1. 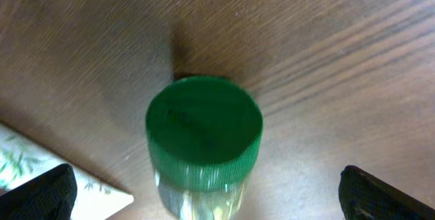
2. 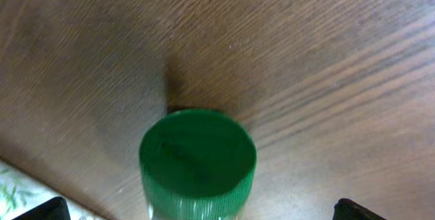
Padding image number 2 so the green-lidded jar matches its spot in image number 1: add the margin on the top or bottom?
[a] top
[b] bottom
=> [b] bottom
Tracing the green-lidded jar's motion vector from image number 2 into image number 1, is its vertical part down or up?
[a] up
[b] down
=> [a] up
